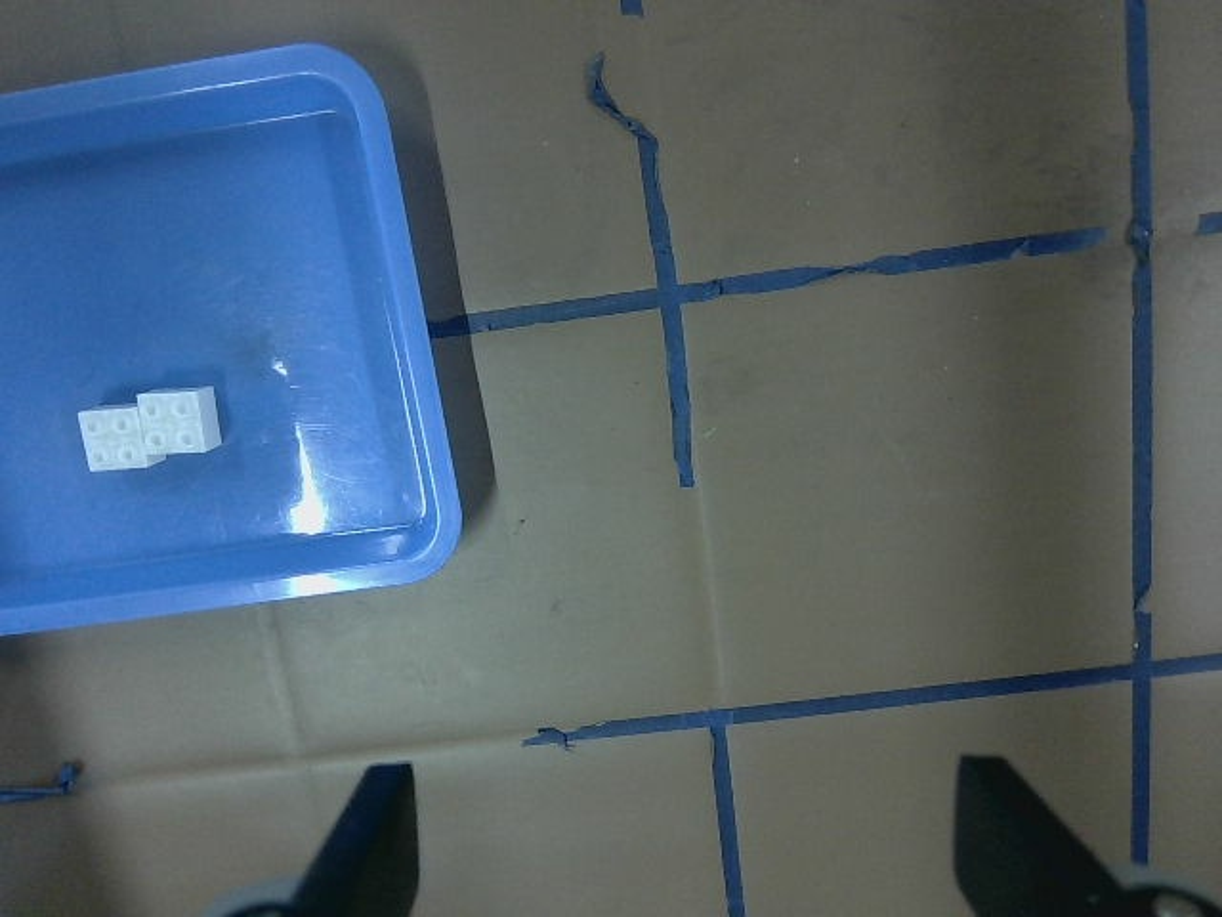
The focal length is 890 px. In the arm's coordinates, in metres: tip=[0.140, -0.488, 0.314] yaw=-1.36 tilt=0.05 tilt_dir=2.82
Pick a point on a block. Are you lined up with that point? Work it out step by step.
Block: at (180, 421)
Going straight down, the gripper lands at: (654, 472)
Error right in the image ≈ -0.243 m
Error up in the image ≈ 0.035 m
Image right, in the arm's axes = (cos(yaw), sin(yaw)) = (cos(-1.36), sin(-1.36)) = (0.209, -0.978)
Image up, in the arm's axes = (-sin(yaw), cos(yaw)) = (0.978, 0.209)
Move = error right × image right + error up × image up = -0.243 × (0.209, -0.978) + 0.035 × (0.978, 0.209) = (-0.017, 0.245) m
Goal = tip + move = (0.140, -0.488) + (-0.017, 0.245) = (0.123, -0.243) m
Length of the move = √((-0.017)² + 0.245²) = 0.246 m
Lined up (within 0.02 m)? 0.246 ≥ 0.02, so no
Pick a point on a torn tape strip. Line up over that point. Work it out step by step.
Torn tape strip: at (646, 144)
Going straight down, the gripper lands at: (654, 472)
Error right in the image ≈ -0.001 m
Error up in the image ≈ 0.167 m
Image right, in the arm's axes = (cos(yaw), sin(yaw)) = (cos(-1.36), sin(-1.36)) = (0.209, -0.978)
Image up, in the arm's axes = (-sin(yaw), cos(yaw)) = (0.978, 0.209)
Move = error right × image right + error up × image up = -0.001 × (0.209, -0.978) + 0.167 × (0.978, 0.209) = (0.163, 0.036) m
Goal = tip + move = (0.140, -0.488) + (0.163, 0.036) = (0.303, -0.452) m
Length of the move = √(0.163² + 0.036²) = 0.167 m
Lined up to begin with (within 0.02 m)? 0.167 ≥ 0.02, so no
